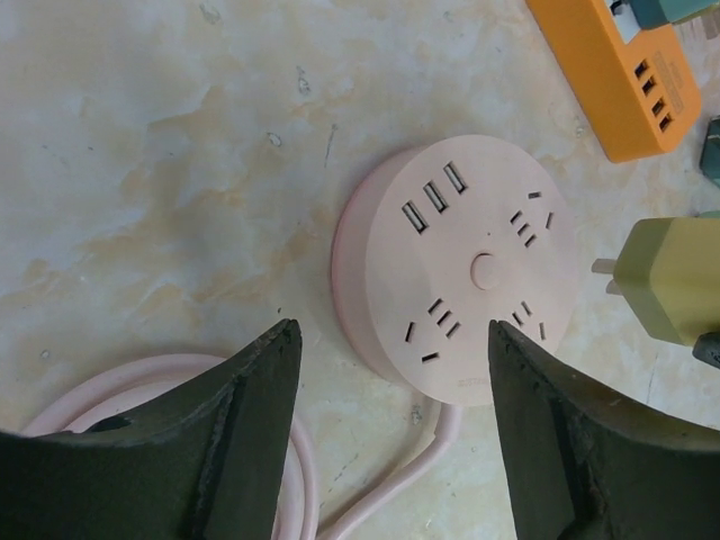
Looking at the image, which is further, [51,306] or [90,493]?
[51,306]

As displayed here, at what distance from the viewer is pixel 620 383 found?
27.4cm

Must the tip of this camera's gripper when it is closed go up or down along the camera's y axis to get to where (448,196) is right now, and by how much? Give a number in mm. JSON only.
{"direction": "up", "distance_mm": 47}

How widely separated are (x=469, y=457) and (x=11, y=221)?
0.660 ft

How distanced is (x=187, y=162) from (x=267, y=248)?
0.040 m

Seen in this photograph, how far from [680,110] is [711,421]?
217 millimetres

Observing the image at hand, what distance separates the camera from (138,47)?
0.531ft

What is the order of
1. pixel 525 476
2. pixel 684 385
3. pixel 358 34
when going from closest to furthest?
pixel 525 476
pixel 358 34
pixel 684 385

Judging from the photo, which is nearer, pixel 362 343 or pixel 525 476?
pixel 525 476

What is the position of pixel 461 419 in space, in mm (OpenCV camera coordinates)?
(43, 63, 204)

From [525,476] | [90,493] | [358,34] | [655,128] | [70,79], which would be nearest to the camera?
[90,493]

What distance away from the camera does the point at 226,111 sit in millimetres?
175

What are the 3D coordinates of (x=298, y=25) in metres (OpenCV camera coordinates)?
(-0.023, -0.092, 0.184)

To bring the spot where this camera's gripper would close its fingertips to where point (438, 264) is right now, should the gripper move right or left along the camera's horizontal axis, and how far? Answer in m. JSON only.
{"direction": "right", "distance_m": 0.019}

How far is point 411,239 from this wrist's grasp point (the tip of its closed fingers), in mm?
41

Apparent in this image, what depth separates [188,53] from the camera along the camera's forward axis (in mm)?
168

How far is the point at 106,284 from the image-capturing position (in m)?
0.160

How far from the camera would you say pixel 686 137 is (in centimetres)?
29.5

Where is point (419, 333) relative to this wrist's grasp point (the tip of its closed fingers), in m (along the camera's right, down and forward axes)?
(0.011, 0.004, 0.029)

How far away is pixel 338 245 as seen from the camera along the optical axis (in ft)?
0.614

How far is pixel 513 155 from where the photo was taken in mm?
194

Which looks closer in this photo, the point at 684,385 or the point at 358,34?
the point at 358,34

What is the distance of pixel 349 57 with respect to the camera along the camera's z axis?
194 mm

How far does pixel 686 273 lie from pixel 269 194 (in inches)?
5.43

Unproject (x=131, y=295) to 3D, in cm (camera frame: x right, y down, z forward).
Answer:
(-7.4, 0.8, 16.3)

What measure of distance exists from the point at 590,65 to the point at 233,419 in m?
0.235

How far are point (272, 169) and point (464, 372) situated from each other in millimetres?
106
